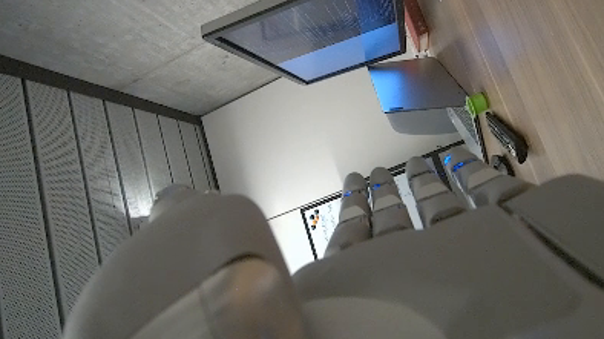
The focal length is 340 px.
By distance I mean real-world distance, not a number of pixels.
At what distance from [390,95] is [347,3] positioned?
32.6 cm

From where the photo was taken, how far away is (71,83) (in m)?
1.68

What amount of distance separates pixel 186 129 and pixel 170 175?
422mm

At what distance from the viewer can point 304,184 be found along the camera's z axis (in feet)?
7.67

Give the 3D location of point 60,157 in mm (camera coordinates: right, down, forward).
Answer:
(-1046, -54, 1516)

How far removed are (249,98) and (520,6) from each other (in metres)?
2.28

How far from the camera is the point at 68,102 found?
1637 millimetres

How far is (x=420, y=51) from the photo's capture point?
3.762 feet

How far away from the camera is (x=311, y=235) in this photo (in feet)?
7.01

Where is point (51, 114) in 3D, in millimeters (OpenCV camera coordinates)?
(-1115, -231, 1546)

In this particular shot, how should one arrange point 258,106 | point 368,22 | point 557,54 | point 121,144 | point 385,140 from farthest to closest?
point 258,106, point 385,140, point 121,144, point 368,22, point 557,54

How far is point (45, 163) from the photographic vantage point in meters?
1.44

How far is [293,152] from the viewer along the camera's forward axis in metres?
2.38

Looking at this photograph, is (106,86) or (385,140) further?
(385,140)

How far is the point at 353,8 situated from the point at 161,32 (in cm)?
127.3

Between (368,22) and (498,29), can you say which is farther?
(368,22)

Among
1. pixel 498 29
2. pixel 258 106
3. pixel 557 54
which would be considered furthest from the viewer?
pixel 258 106

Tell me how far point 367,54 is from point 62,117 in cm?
143.1

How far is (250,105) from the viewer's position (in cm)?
251.3

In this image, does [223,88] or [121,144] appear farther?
[223,88]

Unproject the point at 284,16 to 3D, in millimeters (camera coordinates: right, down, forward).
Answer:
(-32, -261, 613)

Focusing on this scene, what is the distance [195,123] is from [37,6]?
131.0 cm

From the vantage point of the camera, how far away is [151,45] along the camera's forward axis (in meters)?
1.68
